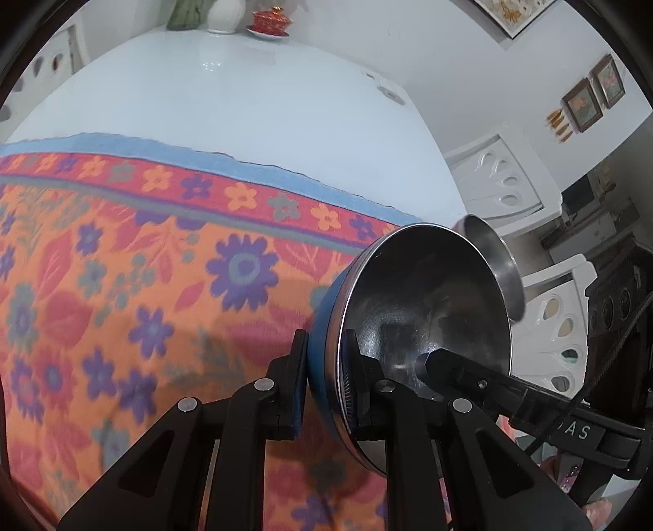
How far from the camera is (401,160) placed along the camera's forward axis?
0.342 metres

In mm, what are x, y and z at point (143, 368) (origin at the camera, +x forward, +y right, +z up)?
(111, -105, -56)

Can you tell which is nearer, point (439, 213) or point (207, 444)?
point (207, 444)

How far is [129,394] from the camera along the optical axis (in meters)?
0.100

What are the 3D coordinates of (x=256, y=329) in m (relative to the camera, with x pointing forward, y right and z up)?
(0.152, -0.043, -0.035)

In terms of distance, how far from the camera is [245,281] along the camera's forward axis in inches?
6.35

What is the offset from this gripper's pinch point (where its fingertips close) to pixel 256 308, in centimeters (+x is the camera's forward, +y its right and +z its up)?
(2.7, -4.3, 1.2)

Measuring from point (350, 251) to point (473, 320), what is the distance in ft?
0.377

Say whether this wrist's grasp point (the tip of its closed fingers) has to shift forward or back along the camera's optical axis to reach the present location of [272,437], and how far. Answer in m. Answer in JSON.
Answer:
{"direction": "back", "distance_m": 0.066}

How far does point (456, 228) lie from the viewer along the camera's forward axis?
0.664ft

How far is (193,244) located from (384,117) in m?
0.422

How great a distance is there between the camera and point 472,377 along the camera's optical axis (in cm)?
10.8

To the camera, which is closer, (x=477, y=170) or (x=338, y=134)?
(x=338, y=134)

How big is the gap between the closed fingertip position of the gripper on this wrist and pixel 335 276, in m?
0.071

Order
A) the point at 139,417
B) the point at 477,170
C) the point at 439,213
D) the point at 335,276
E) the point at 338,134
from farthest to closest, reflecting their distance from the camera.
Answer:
the point at 477,170 > the point at 439,213 > the point at 338,134 > the point at 335,276 > the point at 139,417

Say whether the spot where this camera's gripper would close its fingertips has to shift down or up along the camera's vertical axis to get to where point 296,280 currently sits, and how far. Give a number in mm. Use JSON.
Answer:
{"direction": "up", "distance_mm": 29}

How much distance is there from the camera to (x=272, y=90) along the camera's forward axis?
11.41 inches

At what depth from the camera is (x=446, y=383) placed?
0.404 feet

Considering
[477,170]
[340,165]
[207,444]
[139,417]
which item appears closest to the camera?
[207,444]

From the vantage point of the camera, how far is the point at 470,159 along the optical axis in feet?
2.055

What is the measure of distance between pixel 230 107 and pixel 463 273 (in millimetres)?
296

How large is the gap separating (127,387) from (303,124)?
0.320 metres

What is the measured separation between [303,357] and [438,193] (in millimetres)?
355

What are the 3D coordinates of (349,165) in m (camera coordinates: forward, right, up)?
(0.273, 0.030, 0.126)

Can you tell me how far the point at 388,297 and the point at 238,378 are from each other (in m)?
0.102

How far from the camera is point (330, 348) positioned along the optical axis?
7.7cm
